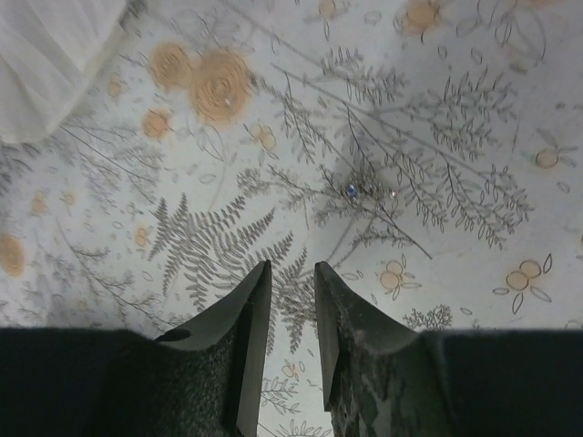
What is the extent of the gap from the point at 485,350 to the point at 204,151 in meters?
0.22

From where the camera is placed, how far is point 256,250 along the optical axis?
22.4 cm

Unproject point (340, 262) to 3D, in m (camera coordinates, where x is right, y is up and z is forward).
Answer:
(0.026, -0.023, 0.204)

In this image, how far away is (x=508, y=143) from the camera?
164mm

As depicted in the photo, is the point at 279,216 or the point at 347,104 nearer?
the point at 347,104

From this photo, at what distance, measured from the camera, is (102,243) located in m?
0.28

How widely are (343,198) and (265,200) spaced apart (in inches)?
1.91

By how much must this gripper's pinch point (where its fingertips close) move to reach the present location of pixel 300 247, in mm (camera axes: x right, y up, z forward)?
(4, 4, 63)

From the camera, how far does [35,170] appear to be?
0.29 metres

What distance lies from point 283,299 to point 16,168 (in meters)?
0.26

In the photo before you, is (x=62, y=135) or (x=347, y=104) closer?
(x=347, y=104)

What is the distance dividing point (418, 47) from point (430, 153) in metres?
0.05

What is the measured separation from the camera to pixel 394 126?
183mm

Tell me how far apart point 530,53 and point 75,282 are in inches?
13.51

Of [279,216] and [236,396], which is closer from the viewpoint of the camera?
[236,396]

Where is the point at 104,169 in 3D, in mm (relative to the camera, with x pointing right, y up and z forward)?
(-142, 39, 264)

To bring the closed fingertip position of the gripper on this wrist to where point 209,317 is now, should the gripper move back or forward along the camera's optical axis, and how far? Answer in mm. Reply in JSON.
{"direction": "back", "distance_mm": 62}

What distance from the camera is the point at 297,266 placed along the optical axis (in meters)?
0.21

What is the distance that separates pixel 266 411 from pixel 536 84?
24.2 centimetres

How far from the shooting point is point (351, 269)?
0.20 m

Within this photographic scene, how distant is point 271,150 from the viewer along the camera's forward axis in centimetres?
21.0

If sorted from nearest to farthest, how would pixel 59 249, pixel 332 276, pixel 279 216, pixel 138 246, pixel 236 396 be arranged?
pixel 236 396, pixel 332 276, pixel 279 216, pixel 138 246, pixel 59 249

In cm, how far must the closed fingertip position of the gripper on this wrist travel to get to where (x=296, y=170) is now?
7.5

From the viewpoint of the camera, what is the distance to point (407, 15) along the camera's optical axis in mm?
173

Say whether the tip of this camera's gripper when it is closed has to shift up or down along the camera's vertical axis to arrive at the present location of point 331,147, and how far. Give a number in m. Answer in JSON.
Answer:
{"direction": "up", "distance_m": 0.060}

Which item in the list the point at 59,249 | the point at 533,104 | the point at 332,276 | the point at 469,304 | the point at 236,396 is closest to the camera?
the point at 236,396

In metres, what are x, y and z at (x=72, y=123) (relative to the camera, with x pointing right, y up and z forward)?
(-0.170, 0.076, 0.270)
